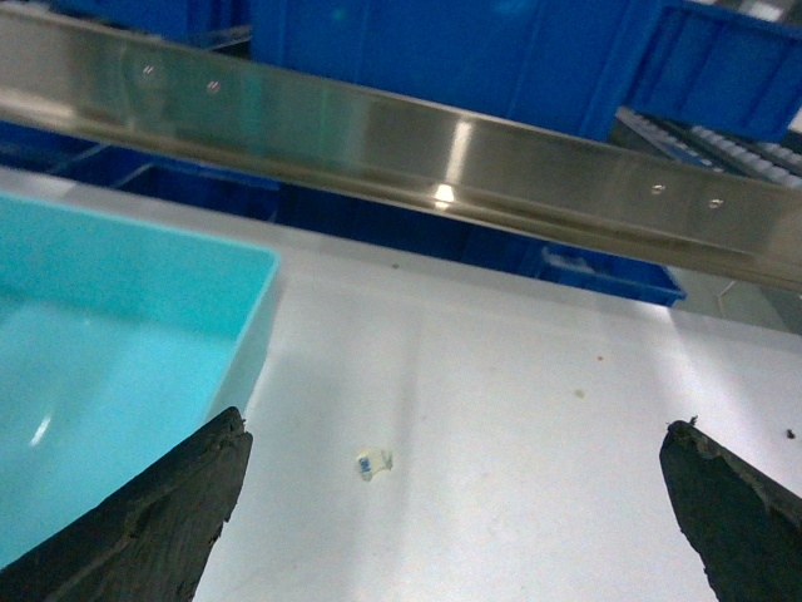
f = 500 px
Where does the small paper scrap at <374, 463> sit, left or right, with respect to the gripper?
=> Left
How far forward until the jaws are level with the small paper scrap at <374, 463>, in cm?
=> Approximately 18.5 centimeters
